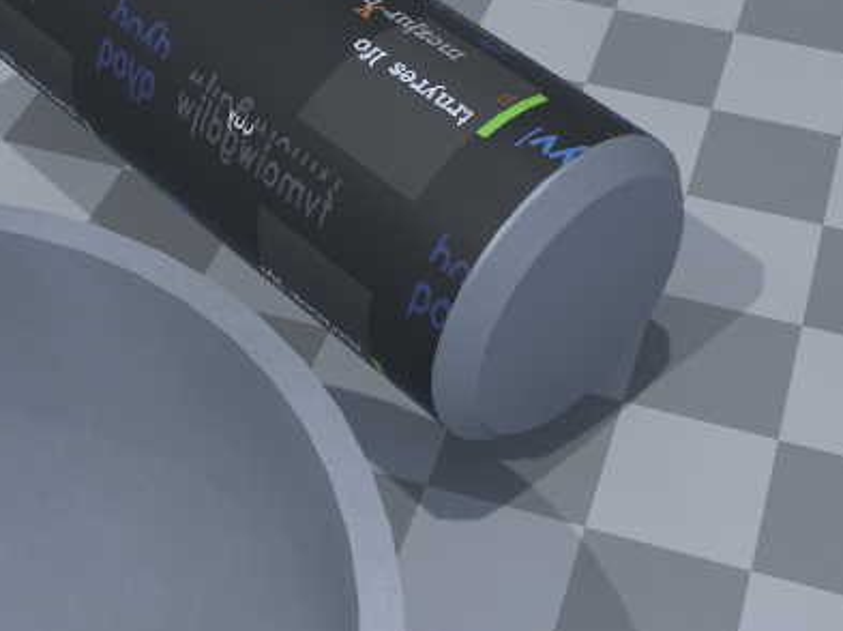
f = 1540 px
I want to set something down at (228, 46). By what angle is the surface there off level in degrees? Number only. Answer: 36
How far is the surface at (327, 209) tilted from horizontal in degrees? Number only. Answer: 58
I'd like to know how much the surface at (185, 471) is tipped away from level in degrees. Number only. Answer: 72
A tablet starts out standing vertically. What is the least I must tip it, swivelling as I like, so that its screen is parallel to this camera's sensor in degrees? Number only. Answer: 48
